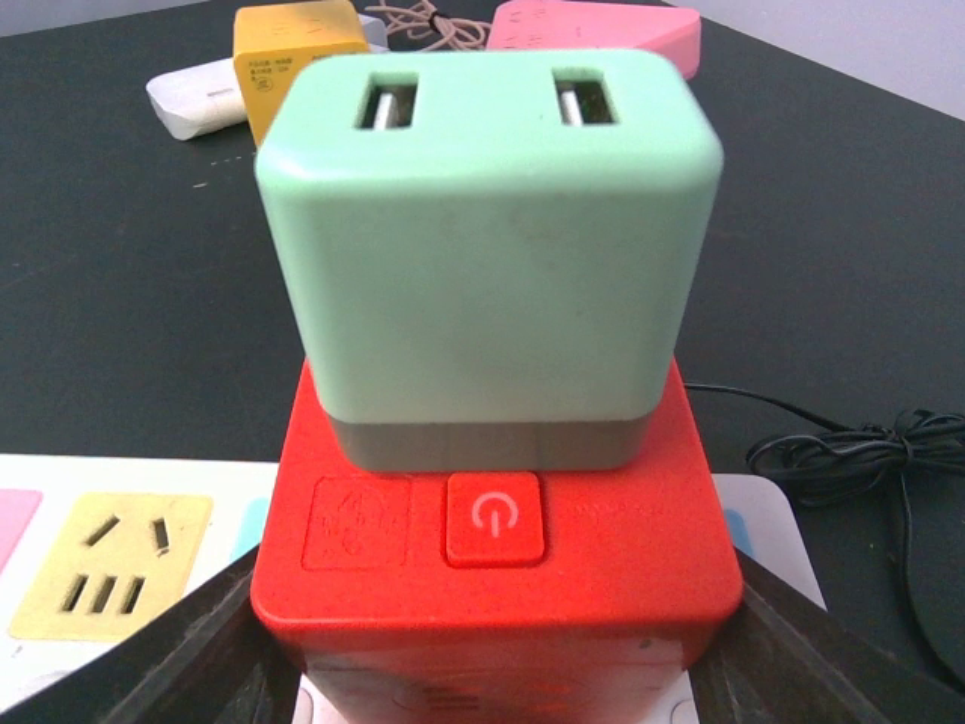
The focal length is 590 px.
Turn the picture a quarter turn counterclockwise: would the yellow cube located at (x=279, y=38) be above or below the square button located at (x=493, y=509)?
Below.

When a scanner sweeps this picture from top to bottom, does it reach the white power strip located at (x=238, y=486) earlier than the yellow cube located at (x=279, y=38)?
No.

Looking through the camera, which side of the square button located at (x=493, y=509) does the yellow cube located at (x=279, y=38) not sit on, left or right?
Right.

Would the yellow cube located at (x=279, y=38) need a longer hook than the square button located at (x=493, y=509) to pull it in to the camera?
Yes.

